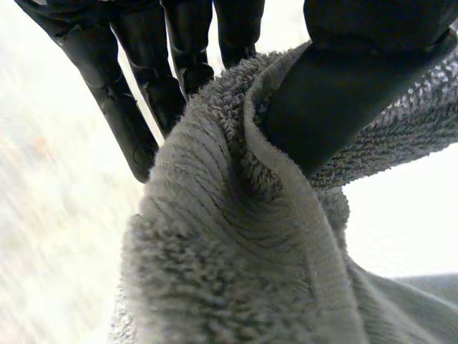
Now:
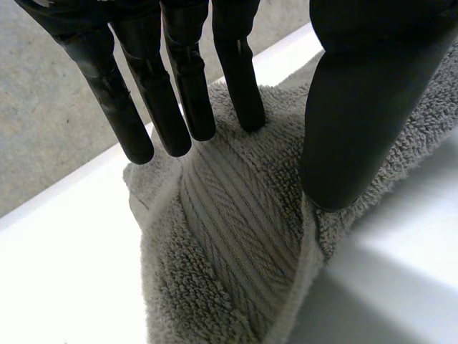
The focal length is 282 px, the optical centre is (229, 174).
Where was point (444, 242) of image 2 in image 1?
out of view
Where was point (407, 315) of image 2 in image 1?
out of view
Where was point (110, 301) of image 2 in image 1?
out of view
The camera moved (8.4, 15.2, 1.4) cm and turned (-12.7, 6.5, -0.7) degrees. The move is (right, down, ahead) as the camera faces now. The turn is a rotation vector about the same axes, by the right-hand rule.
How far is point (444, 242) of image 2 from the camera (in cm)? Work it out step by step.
Same point in image 1: out of view, so can't triangulate
Depth ≈ 22.7 cm
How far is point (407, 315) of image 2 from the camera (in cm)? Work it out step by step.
Same point in image 1: out of view, so can't triangulate
Depth ≈ 20.4 cm
